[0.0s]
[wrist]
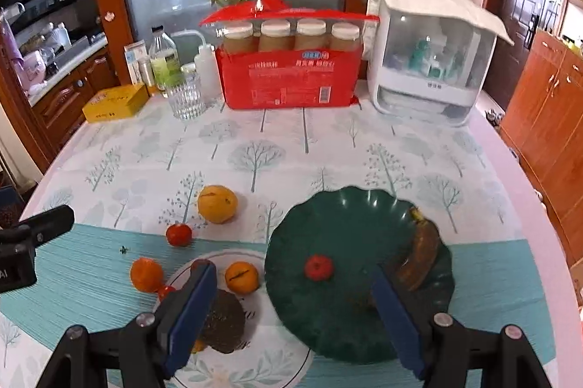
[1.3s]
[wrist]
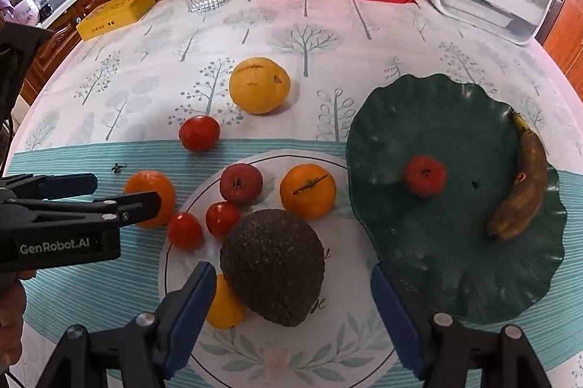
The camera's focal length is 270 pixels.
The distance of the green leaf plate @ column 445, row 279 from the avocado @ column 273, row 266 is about 12.2 cm.
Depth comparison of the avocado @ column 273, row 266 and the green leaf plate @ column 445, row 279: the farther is the green leaf plate.
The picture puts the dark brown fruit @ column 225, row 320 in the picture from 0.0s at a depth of 23.9 cm.
